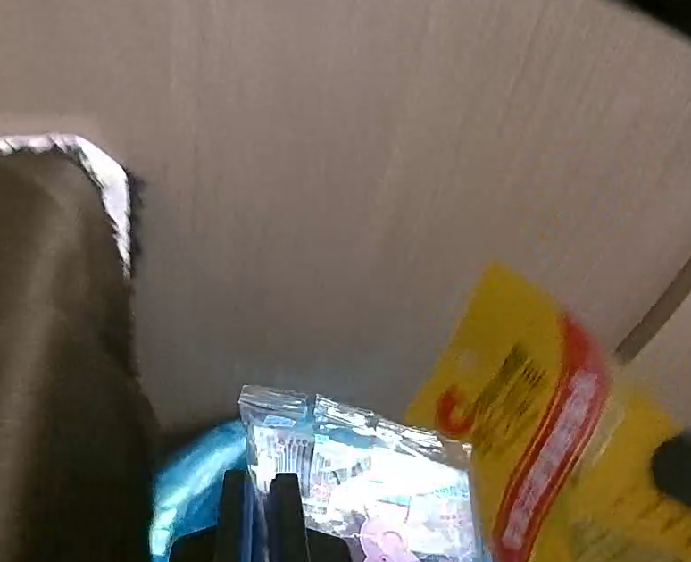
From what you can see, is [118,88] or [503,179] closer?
[118,88]

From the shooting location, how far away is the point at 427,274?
294mm

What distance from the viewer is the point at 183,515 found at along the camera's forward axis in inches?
12.54

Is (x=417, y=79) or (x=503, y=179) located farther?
(x=503, y=179)

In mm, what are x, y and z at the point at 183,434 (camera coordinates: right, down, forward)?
(-117, 111, 377)

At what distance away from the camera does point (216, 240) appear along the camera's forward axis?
0.254 meters

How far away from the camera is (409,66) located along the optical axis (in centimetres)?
20.4

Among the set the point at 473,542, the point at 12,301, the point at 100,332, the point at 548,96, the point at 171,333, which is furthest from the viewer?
the point at 171,333

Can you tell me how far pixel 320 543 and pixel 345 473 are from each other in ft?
0.110

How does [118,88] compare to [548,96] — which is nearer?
[118,88]

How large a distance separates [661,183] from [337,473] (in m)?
0.251

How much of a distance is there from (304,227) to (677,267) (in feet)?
0.836

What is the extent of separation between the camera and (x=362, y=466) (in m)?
0.128

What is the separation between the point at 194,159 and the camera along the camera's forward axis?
0.719ft

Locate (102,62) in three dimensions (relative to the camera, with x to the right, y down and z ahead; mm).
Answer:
(-86, -84, 179)

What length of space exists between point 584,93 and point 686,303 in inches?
7.90

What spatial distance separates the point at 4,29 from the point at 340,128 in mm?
138

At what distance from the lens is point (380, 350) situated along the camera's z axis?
0.340m

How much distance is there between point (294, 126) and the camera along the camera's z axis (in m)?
0.217

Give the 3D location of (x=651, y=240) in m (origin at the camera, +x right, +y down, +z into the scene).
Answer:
(0.189, -0.029, 0.301)

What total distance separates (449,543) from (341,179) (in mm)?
162

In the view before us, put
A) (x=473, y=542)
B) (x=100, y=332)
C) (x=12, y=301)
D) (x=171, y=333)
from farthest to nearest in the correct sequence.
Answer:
(x=171, y=333) → (x=100, y=332) → (x=12, y=301) → (x=473, y=542)

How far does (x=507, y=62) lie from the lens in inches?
8.16
